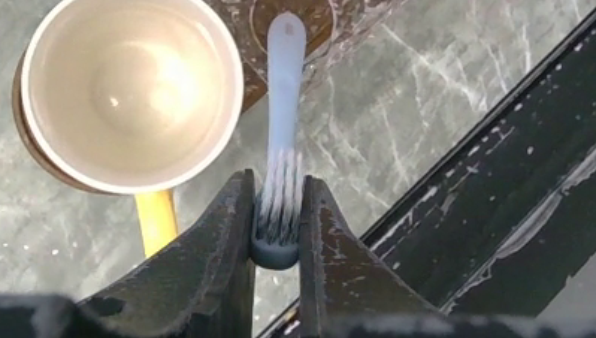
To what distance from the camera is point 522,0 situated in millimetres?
414

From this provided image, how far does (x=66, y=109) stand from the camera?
10.84 inches

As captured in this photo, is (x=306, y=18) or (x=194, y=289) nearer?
(x=194, y=289)

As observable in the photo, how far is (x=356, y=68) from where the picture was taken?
0.393 m

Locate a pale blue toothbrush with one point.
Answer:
(284, 96)

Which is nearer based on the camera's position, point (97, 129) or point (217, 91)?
point (217, 91)

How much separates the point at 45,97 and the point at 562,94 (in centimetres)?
32.8

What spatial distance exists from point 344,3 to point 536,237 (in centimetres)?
23.5

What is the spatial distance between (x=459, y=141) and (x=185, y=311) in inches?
14.12

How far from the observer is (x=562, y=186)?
42.9 centimetres

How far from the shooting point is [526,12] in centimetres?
41.6

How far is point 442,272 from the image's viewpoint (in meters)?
0.418

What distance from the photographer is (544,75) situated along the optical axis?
43.1 cm

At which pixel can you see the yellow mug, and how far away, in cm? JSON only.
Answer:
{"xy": [127, 81], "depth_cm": 33.2}

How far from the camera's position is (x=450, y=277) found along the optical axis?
1.378 feet

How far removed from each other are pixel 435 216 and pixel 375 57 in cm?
10.8

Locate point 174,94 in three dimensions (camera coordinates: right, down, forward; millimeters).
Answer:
(-64, -39, 335)

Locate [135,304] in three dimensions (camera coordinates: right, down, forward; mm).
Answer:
(-19, 16, 78)

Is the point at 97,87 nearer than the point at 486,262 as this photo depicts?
Yes
